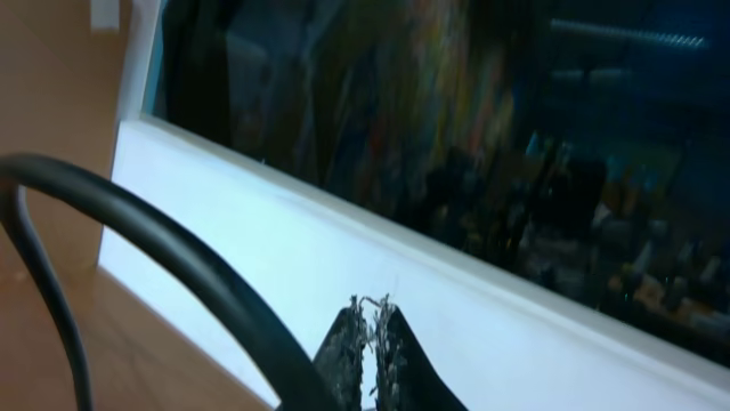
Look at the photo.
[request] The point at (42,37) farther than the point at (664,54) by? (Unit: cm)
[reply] 18.9
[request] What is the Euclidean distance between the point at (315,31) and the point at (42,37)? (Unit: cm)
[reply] 48.3
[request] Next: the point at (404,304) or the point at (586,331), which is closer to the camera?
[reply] point at (586,331)
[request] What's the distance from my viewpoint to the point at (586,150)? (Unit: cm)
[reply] 50.8
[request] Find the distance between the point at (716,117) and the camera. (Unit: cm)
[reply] 44.4
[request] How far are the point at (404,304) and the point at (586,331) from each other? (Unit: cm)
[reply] 22.4
